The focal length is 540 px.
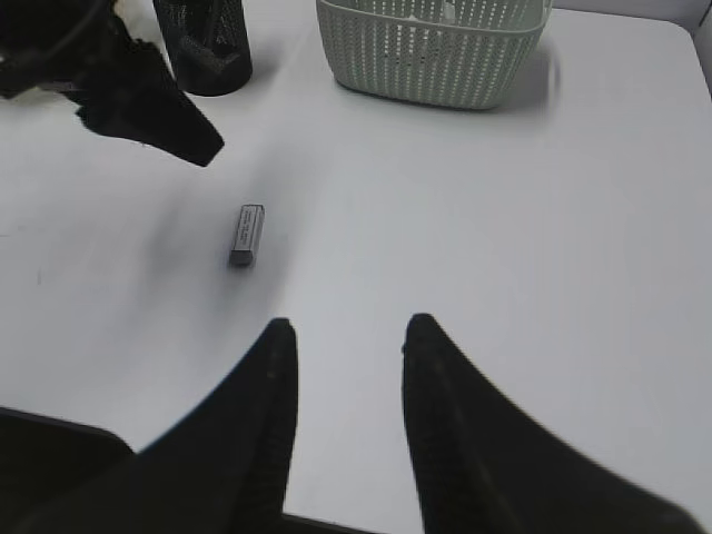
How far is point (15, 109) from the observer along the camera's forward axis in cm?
49.3

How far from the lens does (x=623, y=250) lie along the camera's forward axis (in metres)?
0.407

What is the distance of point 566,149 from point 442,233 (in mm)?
148

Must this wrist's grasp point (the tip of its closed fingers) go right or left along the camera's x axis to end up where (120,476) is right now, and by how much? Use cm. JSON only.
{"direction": "left", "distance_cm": 2.7}

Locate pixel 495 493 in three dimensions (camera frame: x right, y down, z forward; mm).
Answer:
(15, 27, 61)

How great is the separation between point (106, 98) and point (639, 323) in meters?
0.351

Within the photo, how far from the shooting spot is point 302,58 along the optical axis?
1.798 feet

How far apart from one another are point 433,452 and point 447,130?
16.64 inches

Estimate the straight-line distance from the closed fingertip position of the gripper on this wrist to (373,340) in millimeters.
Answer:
242

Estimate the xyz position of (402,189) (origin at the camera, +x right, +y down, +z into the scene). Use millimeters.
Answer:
(36, -46, 443)

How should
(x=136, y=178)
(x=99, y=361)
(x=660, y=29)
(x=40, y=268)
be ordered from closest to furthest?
(x=99, y=361)
(x=40, y=268)
(x=136, y=178)
(x=660, y=29)

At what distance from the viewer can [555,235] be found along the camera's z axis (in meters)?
0.415

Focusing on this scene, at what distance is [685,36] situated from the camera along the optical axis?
0.579 metres

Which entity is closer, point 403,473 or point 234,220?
point 403,473

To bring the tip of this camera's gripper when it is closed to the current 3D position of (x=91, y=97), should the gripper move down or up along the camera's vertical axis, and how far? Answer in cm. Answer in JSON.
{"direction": "up", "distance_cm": 9.8}

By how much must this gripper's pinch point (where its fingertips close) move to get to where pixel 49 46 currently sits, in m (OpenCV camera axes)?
(-0.134, -0.113, 0.119)

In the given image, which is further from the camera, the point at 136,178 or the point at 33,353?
the point at 136,178

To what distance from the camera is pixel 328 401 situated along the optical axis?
33.6 cm

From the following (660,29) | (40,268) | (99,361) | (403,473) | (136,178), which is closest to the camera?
(403,473)

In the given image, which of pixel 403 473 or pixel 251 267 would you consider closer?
pixel 403 473

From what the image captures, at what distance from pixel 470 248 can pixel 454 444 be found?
0.340 m

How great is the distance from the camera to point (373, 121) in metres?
0.492

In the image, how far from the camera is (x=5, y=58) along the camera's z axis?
24.0cm

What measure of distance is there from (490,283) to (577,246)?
78 mm

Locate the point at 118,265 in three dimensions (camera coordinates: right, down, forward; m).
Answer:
(-0.172, 0.013, 0.394)

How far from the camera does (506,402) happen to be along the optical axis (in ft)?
0.279

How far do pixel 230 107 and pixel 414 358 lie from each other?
0.443 meters
